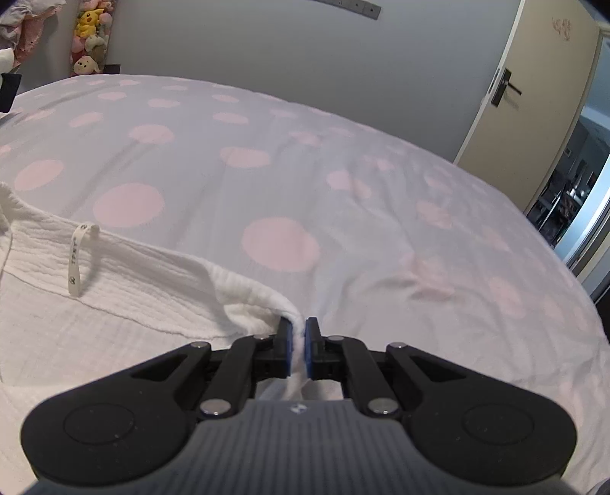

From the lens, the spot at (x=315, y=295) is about 21 centimeters away.
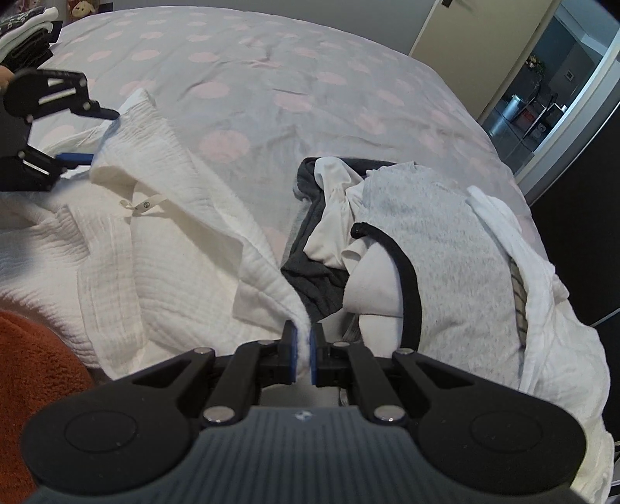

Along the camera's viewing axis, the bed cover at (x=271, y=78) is 49 centimeters out.
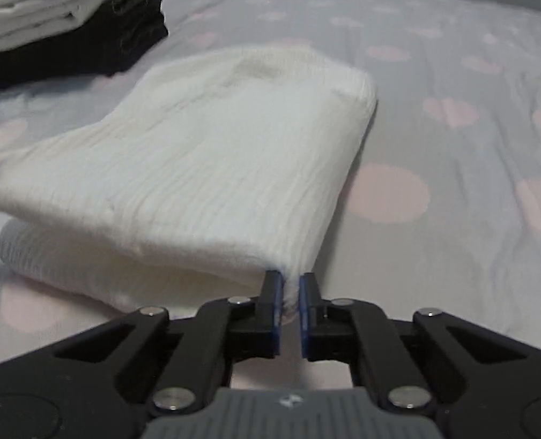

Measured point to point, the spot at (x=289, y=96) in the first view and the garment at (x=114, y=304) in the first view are 149 centimeters apart.
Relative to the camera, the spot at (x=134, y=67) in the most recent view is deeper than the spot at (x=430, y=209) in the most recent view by 27 centimeters.
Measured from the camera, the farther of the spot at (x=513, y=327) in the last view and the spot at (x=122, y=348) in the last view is the spot at (x=513, y=327) in the last view.
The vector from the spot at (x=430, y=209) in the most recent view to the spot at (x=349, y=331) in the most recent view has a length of 21 centimeters.
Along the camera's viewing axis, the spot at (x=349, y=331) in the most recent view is 9 centimeters out.
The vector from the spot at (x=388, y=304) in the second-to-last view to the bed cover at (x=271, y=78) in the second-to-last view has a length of 50 centimeters.
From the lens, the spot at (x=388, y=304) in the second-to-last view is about 18 centimeters away.
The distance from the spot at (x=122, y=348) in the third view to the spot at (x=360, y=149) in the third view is 30 centimeters.
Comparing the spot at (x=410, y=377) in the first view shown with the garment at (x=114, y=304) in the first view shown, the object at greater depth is the garment at (x=114, y=304) in the first view shown.
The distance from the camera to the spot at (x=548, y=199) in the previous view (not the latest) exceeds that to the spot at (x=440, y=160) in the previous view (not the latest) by 67 centimeters.
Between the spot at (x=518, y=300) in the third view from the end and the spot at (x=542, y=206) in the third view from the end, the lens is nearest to the spot at (x=518, y=300) in the third view from the end.
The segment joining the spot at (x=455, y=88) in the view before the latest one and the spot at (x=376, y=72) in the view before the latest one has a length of 140 centimeters.
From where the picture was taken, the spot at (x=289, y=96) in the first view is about 136 centimeters away.
